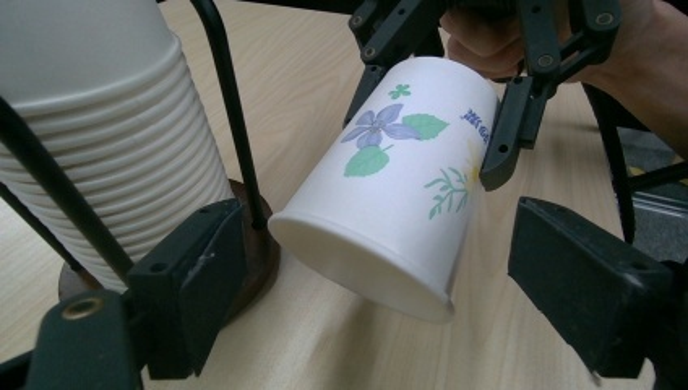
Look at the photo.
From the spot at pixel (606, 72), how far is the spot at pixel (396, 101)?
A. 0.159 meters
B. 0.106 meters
A

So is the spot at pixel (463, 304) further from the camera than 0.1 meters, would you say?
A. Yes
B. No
A

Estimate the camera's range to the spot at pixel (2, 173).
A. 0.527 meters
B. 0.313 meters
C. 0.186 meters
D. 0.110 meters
D

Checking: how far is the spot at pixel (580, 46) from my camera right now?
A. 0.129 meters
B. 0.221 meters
A

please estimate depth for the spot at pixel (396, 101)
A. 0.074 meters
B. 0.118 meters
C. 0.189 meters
B

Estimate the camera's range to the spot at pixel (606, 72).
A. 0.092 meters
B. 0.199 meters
B

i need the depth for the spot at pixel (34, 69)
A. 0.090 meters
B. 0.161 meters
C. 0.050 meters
A

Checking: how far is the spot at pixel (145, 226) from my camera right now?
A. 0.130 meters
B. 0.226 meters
A

